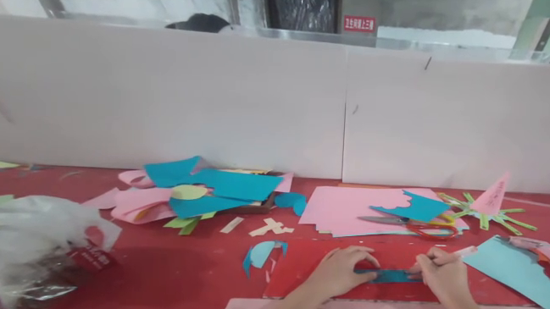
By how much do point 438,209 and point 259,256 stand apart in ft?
1.353

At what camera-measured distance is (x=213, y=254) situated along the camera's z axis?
0.474 metres

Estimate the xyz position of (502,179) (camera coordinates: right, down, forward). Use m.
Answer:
(0.487, 0.053, 0.476)

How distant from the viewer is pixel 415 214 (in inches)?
20.36

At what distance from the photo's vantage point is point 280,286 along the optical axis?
1.213 feet

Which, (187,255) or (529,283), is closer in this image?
(529,283)

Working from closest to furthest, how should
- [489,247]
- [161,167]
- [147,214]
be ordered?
[489,247] → [147,214] → [161,167]

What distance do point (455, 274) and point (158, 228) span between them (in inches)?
21.15

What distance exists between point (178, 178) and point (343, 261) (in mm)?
523

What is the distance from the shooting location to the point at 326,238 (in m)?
0.477

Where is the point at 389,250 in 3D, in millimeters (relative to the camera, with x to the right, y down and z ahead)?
(191, 218, 408)

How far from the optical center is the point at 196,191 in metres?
0.666

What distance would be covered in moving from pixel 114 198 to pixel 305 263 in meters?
0.450

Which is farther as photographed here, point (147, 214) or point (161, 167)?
point (161, 167)

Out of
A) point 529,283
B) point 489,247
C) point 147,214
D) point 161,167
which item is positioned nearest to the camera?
point 529,283

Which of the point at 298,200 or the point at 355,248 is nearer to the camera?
the point at 355,248

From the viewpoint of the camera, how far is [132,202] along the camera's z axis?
25.16 inches

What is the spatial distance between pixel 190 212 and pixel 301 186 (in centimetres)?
26.8

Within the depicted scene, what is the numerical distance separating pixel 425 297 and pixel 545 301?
18.7 centimetres

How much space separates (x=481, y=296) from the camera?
0.918ft

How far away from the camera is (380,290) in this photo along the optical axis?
323 millimetres

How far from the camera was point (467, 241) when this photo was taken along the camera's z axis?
40.9 cm

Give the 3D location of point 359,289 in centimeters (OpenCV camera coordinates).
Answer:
(11.2, 25.7, 33.1)
